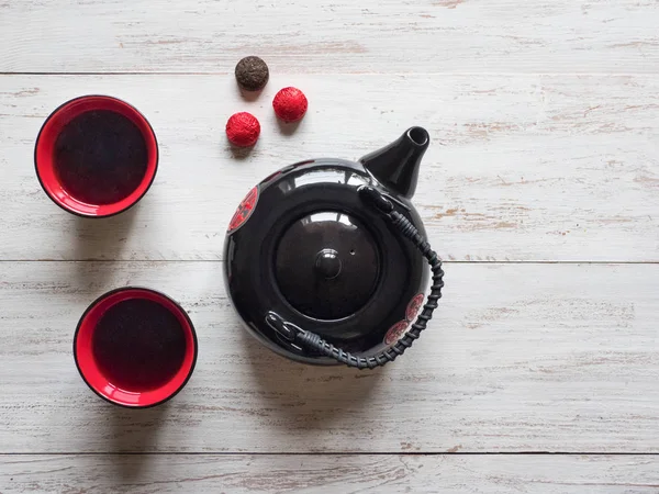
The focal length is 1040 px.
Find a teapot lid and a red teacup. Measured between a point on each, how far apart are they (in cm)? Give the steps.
Teapot lid: at (327, 265), depth ≈ 65.7 cm
Red teacup: at (96, 156), depth ≈ 73.5 cm
Gap across the image ≈ 18.0 cm
Depth gap = 73.5 - 65.7 = 7.8 cm
Straight-line distance = sqrt(gap across the image^2 + depth gap^2) = sqrt(18.0^2 + 7.8^2) = 19.6 cm
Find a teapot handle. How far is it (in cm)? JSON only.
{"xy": [409, 335], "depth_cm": 67.6}
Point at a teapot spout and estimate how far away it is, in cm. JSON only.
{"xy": [399, 161], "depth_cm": 67.5}
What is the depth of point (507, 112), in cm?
78.7
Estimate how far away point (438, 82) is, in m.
0.783
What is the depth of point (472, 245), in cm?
78.3
